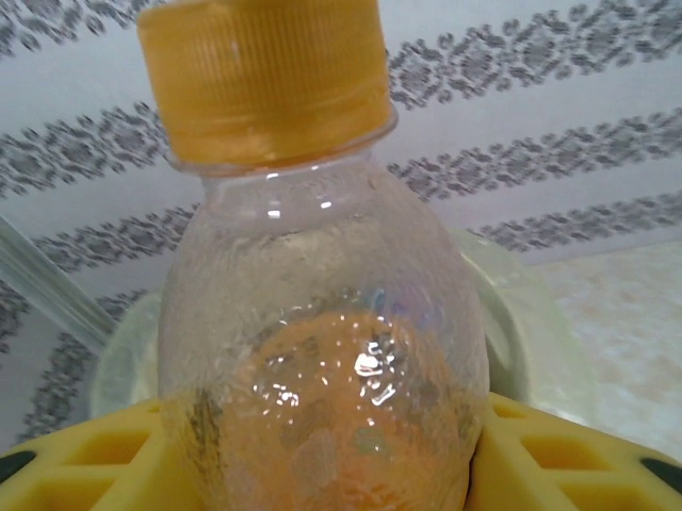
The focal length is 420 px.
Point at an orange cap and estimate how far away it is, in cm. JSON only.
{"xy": [263, 82], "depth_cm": 6.7}
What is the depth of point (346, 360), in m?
0.07
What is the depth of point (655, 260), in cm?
60.6
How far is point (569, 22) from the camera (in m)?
0.38
